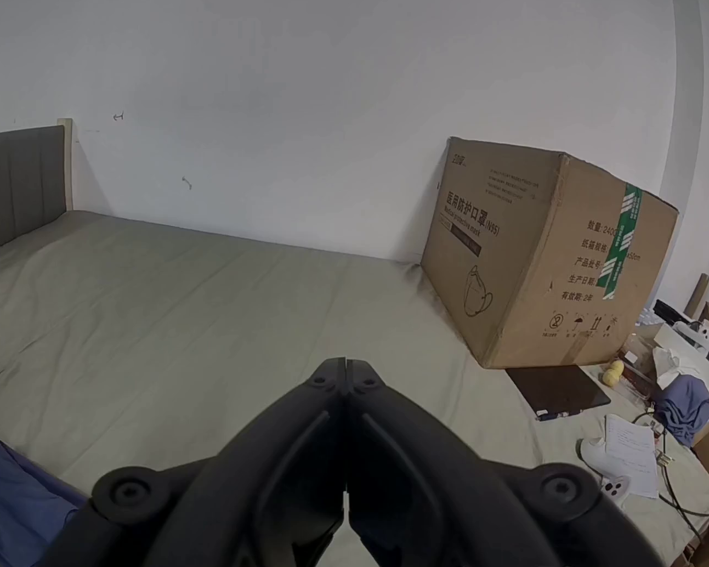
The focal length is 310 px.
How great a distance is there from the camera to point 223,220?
1.072 m

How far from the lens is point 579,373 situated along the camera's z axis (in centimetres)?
68.9

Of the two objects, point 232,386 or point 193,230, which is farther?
point 193,230

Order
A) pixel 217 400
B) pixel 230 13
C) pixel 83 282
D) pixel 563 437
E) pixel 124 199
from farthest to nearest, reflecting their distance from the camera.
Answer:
1. pixel 124 199
2. pixel 230 13
3. pixel 83 282
4. pixel 563 437
5. pixel 217 400

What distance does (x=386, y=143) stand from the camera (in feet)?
3.289

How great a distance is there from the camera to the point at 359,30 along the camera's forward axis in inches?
31.60

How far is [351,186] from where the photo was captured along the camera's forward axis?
1.063 m

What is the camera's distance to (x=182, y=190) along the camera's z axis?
3.285 ft

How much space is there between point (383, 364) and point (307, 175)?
704 mm

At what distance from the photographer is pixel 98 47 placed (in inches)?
26.66

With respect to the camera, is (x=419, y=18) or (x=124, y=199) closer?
(x=419, y=18)

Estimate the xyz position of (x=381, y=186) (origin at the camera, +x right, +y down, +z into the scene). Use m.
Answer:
(0.100, -0.345, 1.071)

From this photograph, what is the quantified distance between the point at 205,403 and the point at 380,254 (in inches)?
34.40

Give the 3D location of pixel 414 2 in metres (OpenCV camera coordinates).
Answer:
(0.222, -0.948, 0.758)

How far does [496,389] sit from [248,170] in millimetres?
996

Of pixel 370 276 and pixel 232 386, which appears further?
pixel 370 276

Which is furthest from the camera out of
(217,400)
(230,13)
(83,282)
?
(230,13)

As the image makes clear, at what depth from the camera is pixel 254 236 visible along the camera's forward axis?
3.656 feet

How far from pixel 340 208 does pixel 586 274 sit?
2.672 ft

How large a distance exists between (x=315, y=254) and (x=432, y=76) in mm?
757

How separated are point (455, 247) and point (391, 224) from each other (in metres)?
0.300

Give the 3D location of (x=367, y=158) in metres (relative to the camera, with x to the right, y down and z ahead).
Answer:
(0.046, -0.430, 1.021)

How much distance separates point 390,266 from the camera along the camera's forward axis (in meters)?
1.122
